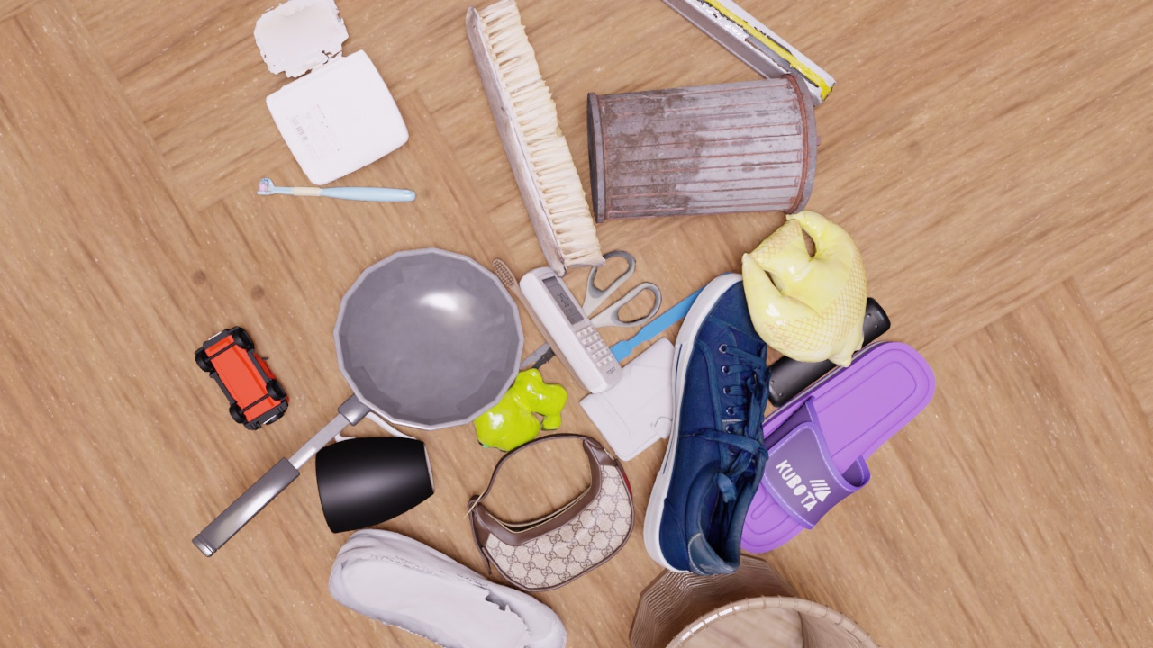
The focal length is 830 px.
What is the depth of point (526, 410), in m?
0.811
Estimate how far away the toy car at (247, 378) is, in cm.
80.7
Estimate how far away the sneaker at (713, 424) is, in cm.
76.8
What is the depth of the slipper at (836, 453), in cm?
82.1
